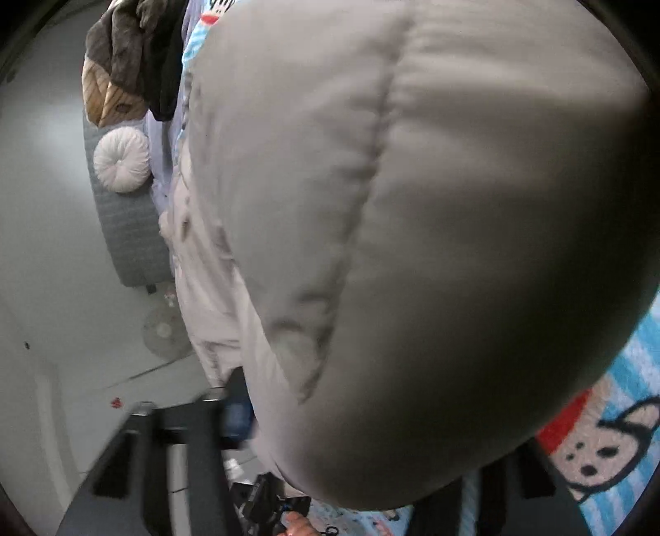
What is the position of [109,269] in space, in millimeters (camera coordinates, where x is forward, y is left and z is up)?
(1417, 1619, 93)

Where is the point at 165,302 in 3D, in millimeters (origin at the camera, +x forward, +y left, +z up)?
(1948, 1409, -177)

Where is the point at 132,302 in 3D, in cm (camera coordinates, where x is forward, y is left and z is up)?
(171.9, 163.4, -17.0)

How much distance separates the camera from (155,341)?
1.88 m

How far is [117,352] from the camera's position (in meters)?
1.81

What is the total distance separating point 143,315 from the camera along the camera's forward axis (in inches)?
72.61

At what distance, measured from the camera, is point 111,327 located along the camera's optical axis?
168.0 centimetres

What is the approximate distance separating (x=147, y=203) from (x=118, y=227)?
0.29 meters

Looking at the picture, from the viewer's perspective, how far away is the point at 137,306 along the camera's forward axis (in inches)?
70.09

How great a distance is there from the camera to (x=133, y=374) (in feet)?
6.01

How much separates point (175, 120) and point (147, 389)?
7.599 ft

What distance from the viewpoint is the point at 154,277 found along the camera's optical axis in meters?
1.59

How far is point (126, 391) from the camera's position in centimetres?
167.7

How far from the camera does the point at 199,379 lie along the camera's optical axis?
77.87 inches

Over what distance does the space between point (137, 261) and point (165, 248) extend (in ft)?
0.86
